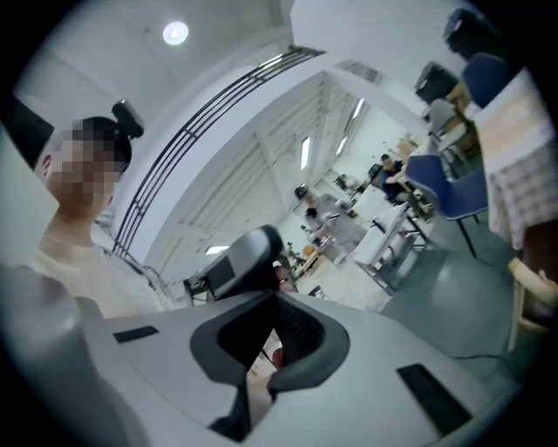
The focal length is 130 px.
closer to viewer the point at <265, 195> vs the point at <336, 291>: the point at <336, 291>
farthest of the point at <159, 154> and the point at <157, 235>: the point at <159, 154>
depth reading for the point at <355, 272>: 7.9 ft
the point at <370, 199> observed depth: 11.2 ft
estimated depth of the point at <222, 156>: 4.8 ft
